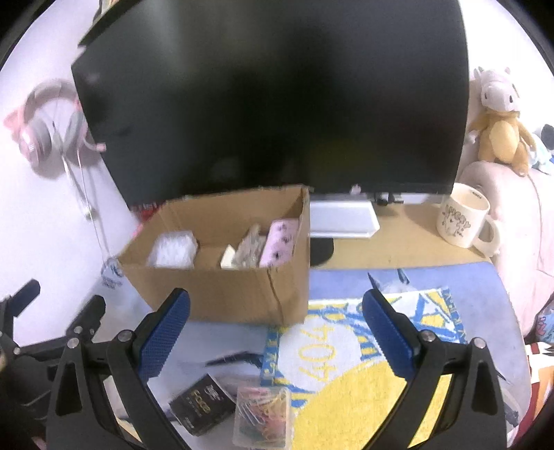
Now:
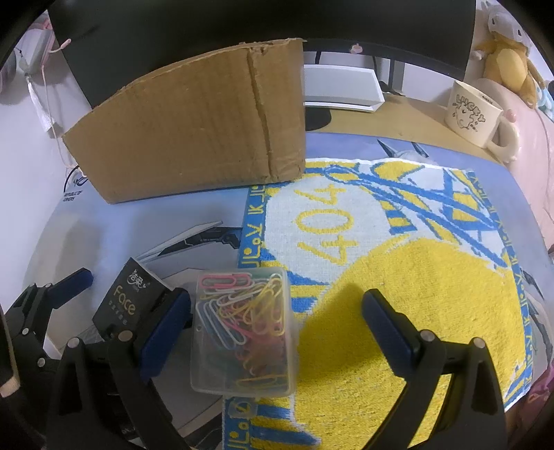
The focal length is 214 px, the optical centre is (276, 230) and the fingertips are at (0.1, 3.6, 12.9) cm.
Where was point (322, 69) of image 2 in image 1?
[327, 209]
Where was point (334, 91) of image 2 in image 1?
[337, 225]
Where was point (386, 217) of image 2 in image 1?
[359, 348]
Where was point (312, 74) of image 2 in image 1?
[318, 214]
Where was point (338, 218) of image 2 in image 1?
[326, 351]
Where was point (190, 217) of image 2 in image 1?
[227, 343]
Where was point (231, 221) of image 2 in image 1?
[255, 349]
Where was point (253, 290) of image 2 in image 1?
[270, 398]
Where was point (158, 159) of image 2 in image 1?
[204, 306]
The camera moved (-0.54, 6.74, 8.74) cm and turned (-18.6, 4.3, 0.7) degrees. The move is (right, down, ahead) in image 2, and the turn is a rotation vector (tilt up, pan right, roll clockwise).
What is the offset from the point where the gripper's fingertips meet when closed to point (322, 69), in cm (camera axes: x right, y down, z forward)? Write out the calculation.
In image 1: (327, 209)
Lens distortion: too large to triangulate
Estimated depth ≈ 21.0 cm
Right of the camera ≈ 5.9 cm
Down from the camera ≈ -20.3 cm
Offset = (right, down, depth) − fingertips = (5.9, -20.3, 21.0) − (0.1, 3.6, 12.9) = (5.8, -23.9, 8.1) cm
Would the fingertips close on that exact spot? no
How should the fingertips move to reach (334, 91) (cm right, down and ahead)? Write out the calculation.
In image 1: (337, 225)
Lens distortion: too large to triangulate
Estimated depth ≈ 23.2 cm
Right of the camera ≈ 7.7 cm
Down from the camera ≈ -18.3 cm
Offset = (right, down, depth) − fingertips = (7.7, -18.3, 23.2) − (0.1, 3.6, 12.9) = (7.6, -21.9, 10.3) cm
Would the fingertips close on that exact spot? no
